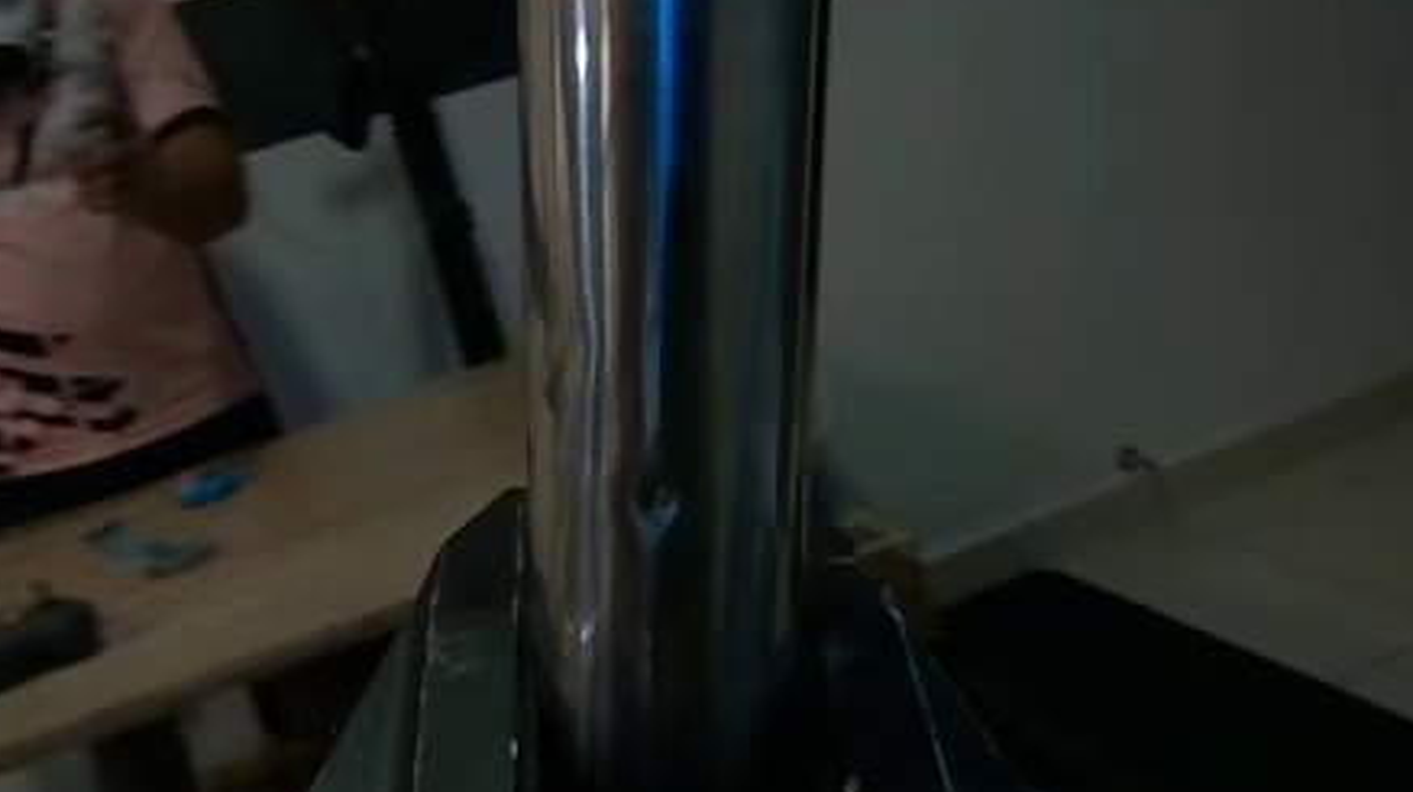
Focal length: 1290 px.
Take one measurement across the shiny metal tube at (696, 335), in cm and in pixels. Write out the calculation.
Real size ≈ 1.6 cm
Edge pixels: (528, 331), (809, 338)
Apparent size = √((809 - 528)² + (338 - 331)²) = 281 px
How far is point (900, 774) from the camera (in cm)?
7.1
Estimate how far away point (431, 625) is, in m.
0.081
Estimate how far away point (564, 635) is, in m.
0.074
